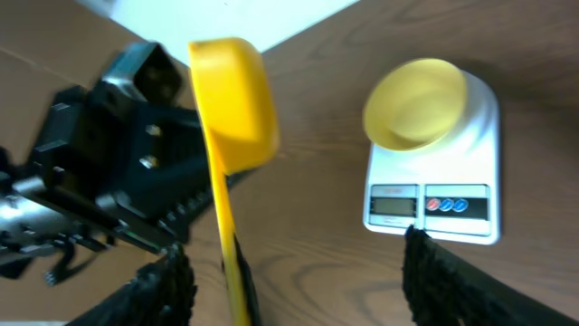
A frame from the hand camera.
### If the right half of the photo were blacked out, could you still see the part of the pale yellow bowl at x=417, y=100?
No.

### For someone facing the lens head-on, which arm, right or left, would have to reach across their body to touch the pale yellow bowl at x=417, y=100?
Right.

